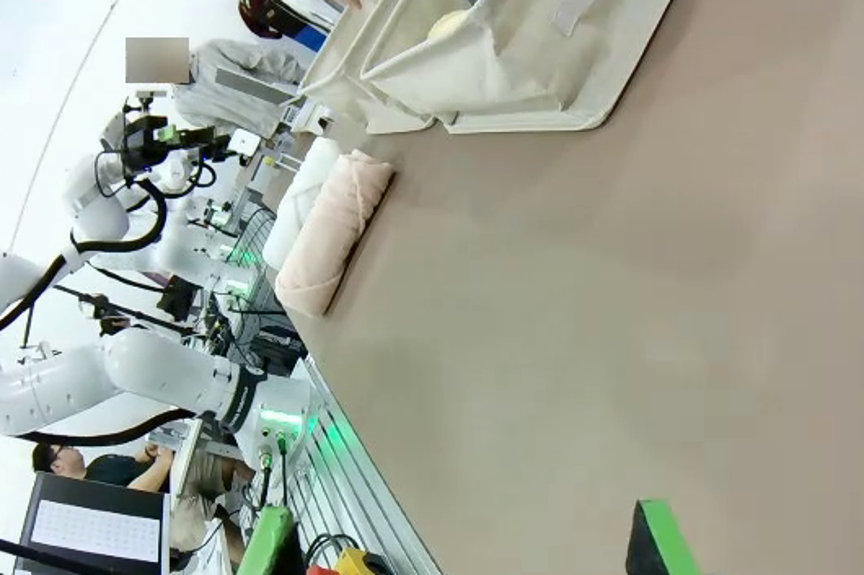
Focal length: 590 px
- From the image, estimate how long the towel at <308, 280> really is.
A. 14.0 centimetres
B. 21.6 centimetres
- B.
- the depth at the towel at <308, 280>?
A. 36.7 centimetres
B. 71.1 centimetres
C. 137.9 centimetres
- B.
